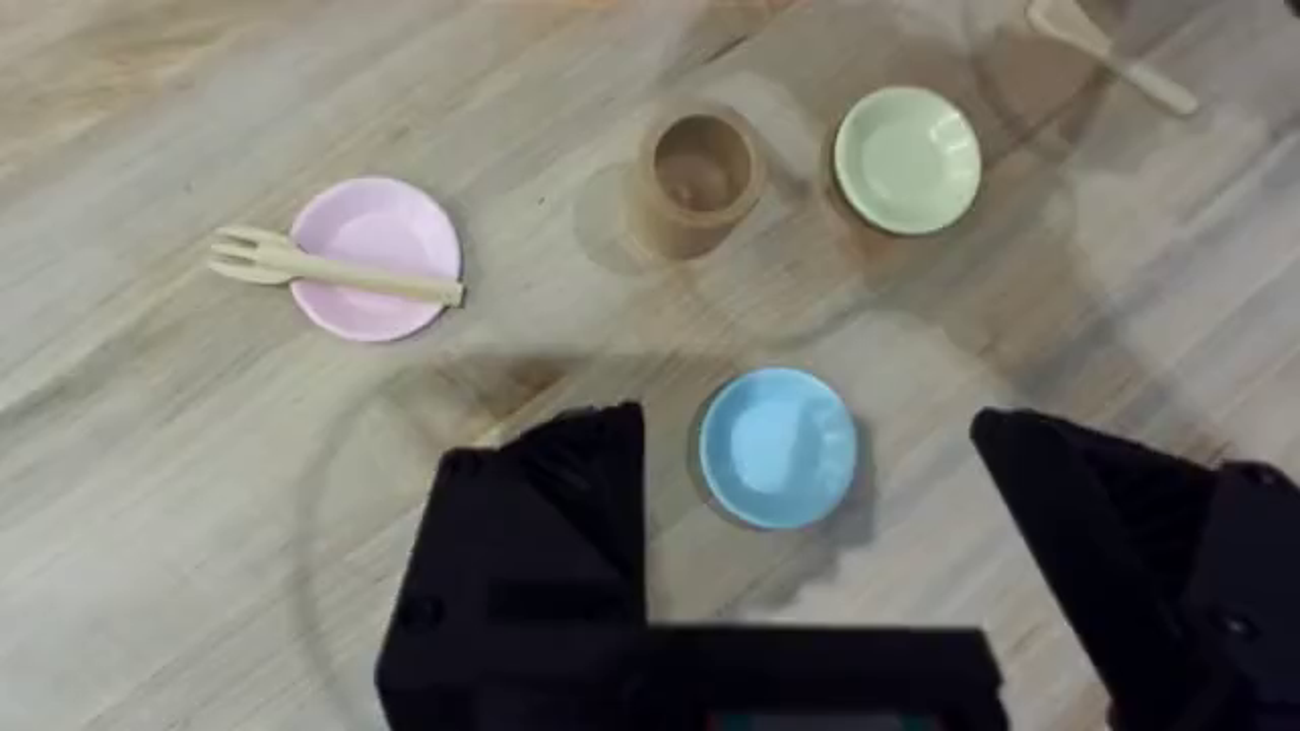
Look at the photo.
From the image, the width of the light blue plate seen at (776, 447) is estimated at 0.082 meters.
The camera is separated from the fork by 0.339 meters.
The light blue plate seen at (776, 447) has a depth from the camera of 0.370 meters.
